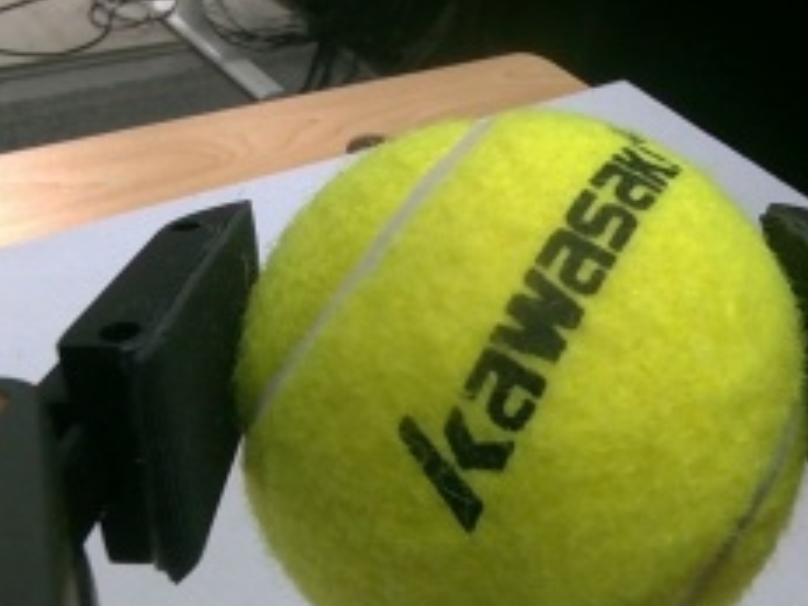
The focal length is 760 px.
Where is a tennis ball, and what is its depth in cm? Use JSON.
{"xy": [522, 359], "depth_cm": 7.5}
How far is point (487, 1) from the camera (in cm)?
159.9
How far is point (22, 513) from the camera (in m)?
0.06
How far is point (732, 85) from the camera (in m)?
1.22
